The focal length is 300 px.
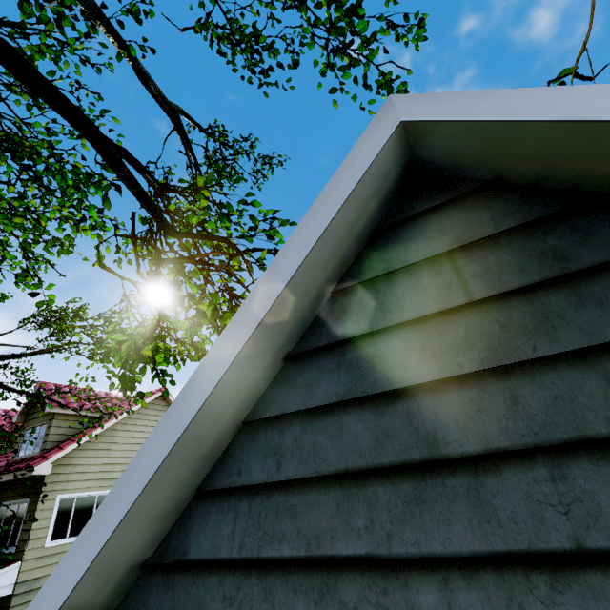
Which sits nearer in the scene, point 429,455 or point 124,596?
point 429,455

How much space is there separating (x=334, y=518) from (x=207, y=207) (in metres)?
3.93

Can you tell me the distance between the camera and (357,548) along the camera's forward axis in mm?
1005

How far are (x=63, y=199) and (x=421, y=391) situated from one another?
747 centimetres

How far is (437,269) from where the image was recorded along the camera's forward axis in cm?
127

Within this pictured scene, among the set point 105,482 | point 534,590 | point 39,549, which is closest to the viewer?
point 534,590

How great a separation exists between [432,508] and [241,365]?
32.1 inches

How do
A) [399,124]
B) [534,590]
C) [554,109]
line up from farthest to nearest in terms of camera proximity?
[399,124] → [554,109] → [534,590]

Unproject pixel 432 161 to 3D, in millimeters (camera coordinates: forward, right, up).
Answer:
(1395, 582, 656)

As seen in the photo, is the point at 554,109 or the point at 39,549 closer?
the point at 554,109

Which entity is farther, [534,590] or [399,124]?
[399,124]

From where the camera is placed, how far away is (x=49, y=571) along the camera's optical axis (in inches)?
369

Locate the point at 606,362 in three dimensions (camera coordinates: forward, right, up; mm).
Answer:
(912, 902, -172)

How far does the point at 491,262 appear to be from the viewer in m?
1.18

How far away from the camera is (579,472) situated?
0.85m

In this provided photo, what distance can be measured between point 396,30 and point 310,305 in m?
7.56

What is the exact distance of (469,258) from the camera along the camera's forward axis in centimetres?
123

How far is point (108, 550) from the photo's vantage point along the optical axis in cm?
115

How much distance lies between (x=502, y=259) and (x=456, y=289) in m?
0.20

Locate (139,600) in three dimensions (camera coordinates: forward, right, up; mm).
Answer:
(1296, -703, -1257)

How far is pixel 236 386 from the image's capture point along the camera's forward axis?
4.17 ft

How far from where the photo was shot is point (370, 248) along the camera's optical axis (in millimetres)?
1467

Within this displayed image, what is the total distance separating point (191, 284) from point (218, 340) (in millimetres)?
3059
